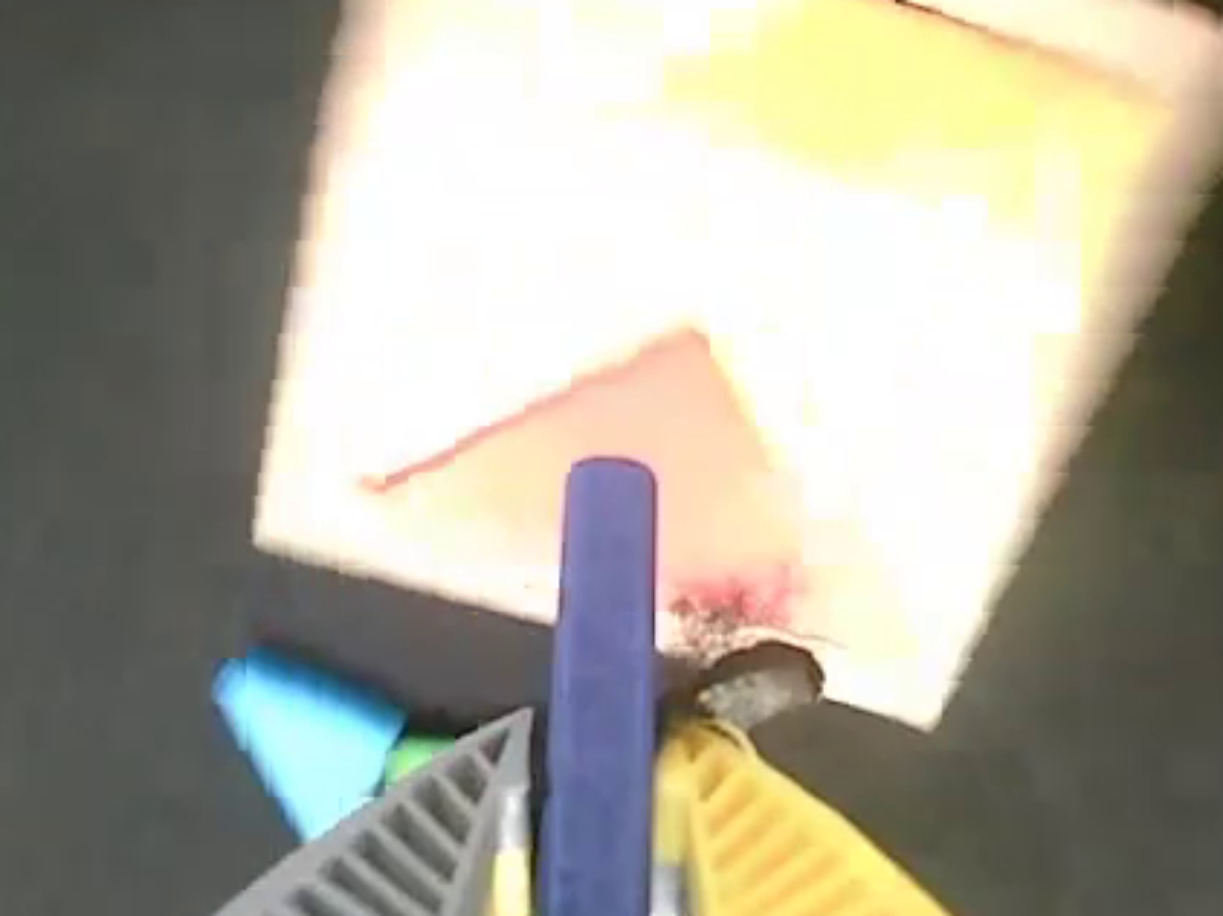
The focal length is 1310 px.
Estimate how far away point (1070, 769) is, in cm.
23.5
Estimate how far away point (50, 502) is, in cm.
24.3
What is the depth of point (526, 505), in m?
0.227
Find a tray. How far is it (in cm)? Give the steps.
Pixel: (436, 305)
Edges: (314, 155), (1111, 372)
Span in pixels = sqrt((1111 - 314)^2 + (372 - 155)^2) = 826 px
Physical span: about 13.0 cm
Distance = focal length * physical span / span in pixels = 1310 * 13.0 / 826 = 20.6 cm
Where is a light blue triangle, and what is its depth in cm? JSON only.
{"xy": [302, 729], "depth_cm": 24.5}
